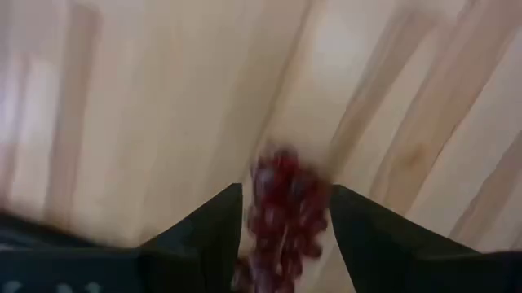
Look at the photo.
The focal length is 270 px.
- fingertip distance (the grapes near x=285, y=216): 77 millimeters.
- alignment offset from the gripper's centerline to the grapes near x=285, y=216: Right: 4 millimeters; down: 50 millimeters.
